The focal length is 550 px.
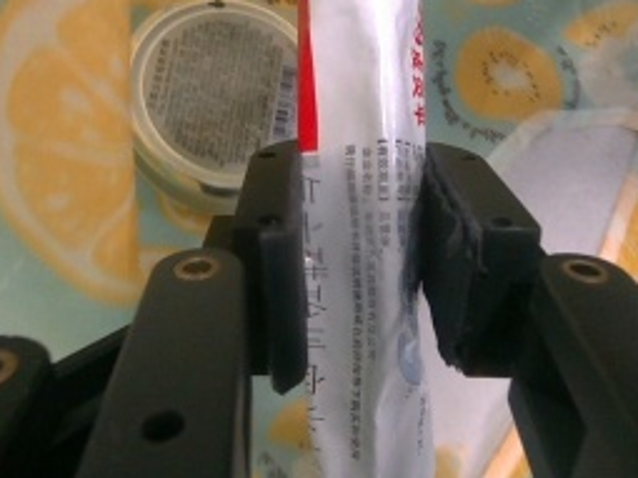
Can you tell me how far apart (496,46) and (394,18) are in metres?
0.160

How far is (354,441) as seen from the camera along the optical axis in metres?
0.092

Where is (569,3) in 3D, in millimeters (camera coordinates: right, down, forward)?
(108, -101, 232)

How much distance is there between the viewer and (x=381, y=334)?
8.8cm

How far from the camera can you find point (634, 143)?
23.0cm

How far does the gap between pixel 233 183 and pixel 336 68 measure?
3.34 inches

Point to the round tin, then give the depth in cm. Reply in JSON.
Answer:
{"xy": [203, 96], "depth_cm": 16.5}

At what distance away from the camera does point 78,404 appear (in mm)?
66

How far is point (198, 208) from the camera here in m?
0.175

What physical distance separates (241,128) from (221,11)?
1.56 inches

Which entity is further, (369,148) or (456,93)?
(456,93)

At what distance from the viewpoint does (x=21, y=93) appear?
173 mm

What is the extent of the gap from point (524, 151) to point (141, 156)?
5.75 inches

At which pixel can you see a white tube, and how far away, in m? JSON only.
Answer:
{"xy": [359, 166], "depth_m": 0.082}

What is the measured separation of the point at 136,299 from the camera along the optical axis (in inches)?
6.68

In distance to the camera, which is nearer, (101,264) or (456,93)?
(101,264)

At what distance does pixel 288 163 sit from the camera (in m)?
0.091

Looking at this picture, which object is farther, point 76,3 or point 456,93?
point 456,93

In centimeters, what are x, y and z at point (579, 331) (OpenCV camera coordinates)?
(3.1, 1.1, 6.3)
